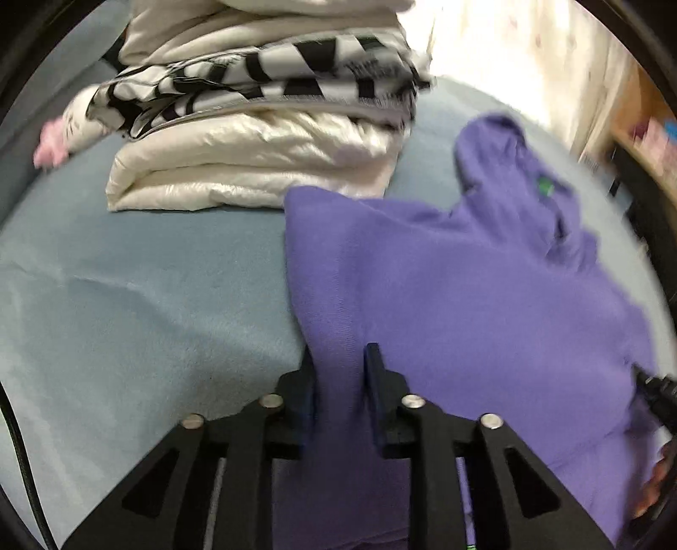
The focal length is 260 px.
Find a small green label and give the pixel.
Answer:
(545, 186)

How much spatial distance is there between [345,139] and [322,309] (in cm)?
11.8

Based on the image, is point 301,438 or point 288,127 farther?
point 288,127

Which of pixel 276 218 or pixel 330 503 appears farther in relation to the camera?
pixel 276 218

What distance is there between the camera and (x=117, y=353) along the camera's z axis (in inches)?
4.39

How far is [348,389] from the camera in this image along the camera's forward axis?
0.110 meters

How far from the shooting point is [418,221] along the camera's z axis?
0.579 feet

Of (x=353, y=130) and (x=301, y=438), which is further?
(x=353, y=130)

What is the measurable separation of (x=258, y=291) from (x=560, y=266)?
25.9 centimetres

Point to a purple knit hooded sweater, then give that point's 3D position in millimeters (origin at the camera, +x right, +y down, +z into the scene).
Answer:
(466, 288), at (80, 0, 149)

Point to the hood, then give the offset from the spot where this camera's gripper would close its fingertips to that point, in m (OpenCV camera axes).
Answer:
(504,148), offset (0.226, -0.223, 0.131)

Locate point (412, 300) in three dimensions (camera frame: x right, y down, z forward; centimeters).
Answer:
(4.2, 0.7, 14.2)

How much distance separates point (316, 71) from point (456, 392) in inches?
8.16

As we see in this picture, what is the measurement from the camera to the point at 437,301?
14.3 centimetres

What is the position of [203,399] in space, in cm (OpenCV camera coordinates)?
(-6.5, 5.4, 10.7)

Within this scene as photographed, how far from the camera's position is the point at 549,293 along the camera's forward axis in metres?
0.157

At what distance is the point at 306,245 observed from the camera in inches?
5.45

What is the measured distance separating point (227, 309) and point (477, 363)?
0.468ft

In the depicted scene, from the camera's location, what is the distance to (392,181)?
0.763 feet

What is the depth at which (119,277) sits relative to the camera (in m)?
0.140
